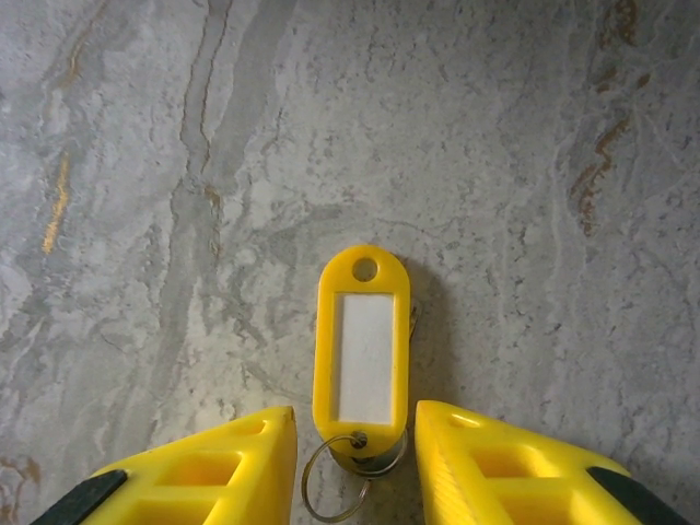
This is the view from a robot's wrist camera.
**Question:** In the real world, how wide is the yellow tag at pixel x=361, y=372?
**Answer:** approximately 2.1 cm

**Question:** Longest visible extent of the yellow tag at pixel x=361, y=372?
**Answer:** approximately 4.9 cm

